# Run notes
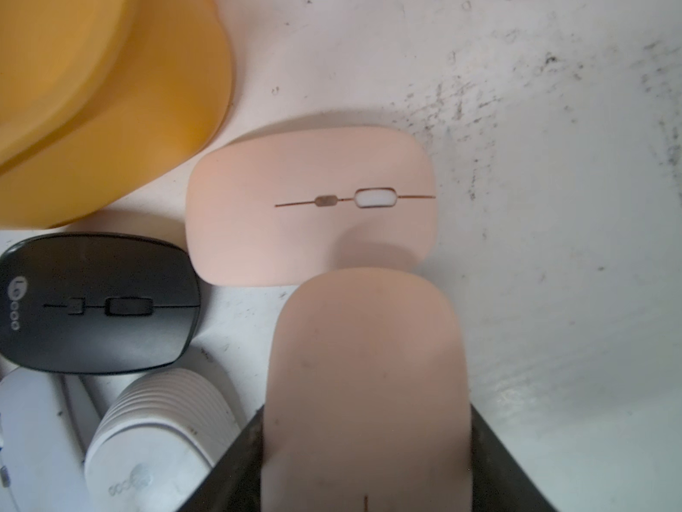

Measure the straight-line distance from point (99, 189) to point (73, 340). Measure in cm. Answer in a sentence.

The segment joining point (99, 189) and point (73, 340) has a length of 6.0 centimeters.

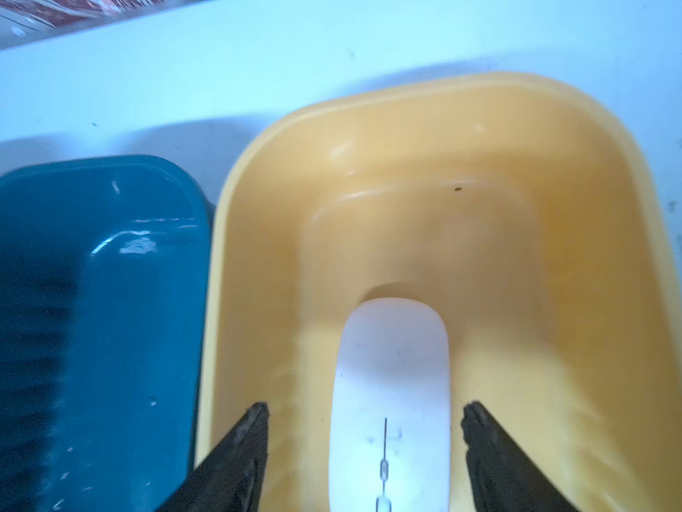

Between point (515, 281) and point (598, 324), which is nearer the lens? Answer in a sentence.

Between point (598, 324) and point (515, 281), the one that comes first in depth is point (598, 324).

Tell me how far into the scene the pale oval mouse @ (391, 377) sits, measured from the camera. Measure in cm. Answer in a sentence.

The camera's distance to the pale oval mouse @ (391, 377) comes out to 13.3 centimeters.

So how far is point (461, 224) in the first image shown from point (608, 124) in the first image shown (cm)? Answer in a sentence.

The distance of point (461, 224) in the first image shown from point (608, 124) in the first image shown is about 6.9 centimeters.

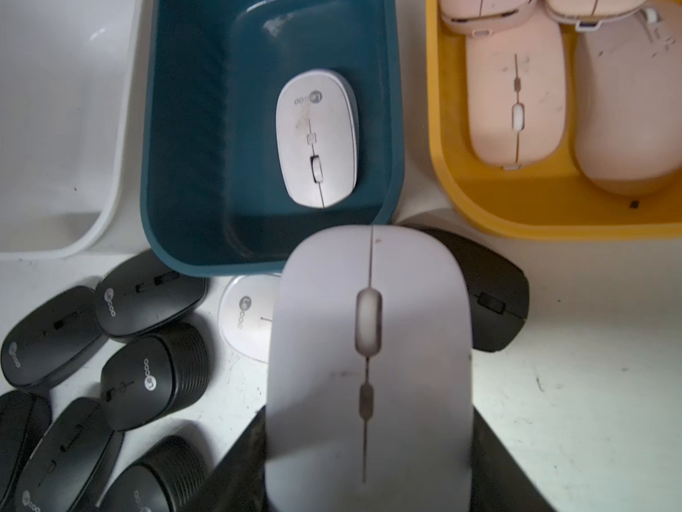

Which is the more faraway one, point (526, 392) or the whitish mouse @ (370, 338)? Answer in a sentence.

Given point (526, 392) and the whitish mouse @ (370, 338), the farther one from the lens is point (526, 392).

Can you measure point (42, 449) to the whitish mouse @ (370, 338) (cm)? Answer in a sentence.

The distance from point (42, 449) to the whitish mouse @ (370, 338) is 31.3 centimeters.

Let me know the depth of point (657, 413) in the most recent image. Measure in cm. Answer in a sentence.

The distance from the camera to point (657, 413) in the most recent image is 15.0 centimeters.

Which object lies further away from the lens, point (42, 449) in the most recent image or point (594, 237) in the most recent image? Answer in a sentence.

Between point (42, 449) in the most recent image and point (594, 237) in the most recent image, the more distant from the lens is point (42, 449) in the most recent image.

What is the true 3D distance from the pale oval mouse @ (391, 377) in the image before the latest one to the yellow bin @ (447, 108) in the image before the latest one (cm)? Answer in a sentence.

The actual distance between the pale oval mouse @ (391, 377) in the image before the latest one and the yellow bin @ (447, 108) in the image before the latest one is close to 11.5 centimeters.

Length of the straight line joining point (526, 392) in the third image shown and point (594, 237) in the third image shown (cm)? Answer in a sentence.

The straight-line distance between point (526, 392) in the third image shown and point (594, 237) in the third image shown is 10.3 centimeters.

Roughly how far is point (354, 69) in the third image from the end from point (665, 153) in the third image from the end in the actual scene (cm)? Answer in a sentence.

As the crow flies, point (354, 69) in the third image from the end to point (665, 153) in the third image from the end is 13.1 centimeters.

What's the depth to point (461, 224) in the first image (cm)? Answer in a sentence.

Relative to the camera, point (461, 224) in the first image sits at a depth of 11.9 centimeters.

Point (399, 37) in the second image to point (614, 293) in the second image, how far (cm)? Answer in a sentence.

In the real scene, point (399, 37) in the second image and point (614, 293) in the second image are separated by 19.6 centimeters, point to point.

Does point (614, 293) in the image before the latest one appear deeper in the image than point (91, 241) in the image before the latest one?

Nope.

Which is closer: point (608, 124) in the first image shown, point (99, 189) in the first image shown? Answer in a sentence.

Measured from the camera, the closer of point (608, 124) in the first image shown and point (99, 189) in the first image shown is point (608, 124) in the first image shown.

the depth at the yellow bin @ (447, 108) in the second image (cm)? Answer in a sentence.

The yellow bin @ (447, 108) in the second image is at a depth of 12.2 centimeters.

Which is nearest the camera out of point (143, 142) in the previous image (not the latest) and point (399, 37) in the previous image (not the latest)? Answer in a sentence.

Of point (143, 142) in the previous image (not the latest) and point (399, 37) in the previous image (not the latest), the lower depth value goes to point (399, 37) in the previous image (not the latest).

